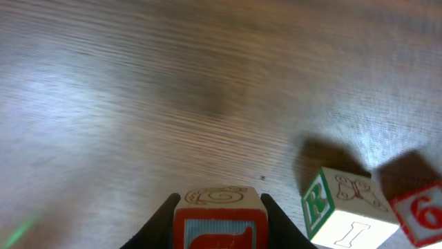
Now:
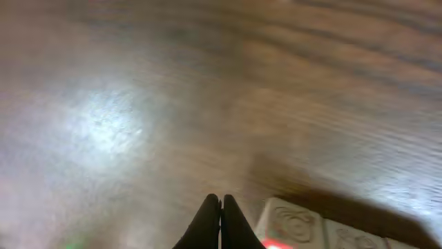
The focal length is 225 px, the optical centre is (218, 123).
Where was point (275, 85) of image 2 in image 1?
[191, 14]
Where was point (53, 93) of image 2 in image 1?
out of view
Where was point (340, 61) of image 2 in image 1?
out of view
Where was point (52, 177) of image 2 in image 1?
out of view
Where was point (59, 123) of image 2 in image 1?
out of view
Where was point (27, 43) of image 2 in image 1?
out of view
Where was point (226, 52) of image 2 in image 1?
out of view
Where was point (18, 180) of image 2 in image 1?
out of view
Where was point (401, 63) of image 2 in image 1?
out of view
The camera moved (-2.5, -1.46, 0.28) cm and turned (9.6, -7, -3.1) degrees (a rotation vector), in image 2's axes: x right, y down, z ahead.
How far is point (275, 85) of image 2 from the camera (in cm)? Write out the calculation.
In image 1: (191, 14)
Lens distortion: small
Without the rotation = (191, 14) rotated by (-9.6, 7, 3.1) degrees = (224, 57)
Shift in x = 224 - 275 = -51 px
Pixels from centre = 224 - 218 = 6 px
Depth = (focal length · move right - pixels from centre · move ahead) / shift = (225 · (-2.5) - 6 · 0.28) / (-51) = (-562.5 - 1.68) / (-51) = -564.18 / (-51) = 11.1 cm
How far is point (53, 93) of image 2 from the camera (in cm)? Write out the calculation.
In image 1: out of view, so can't triangulate
Depth ≈ 15.6 cm
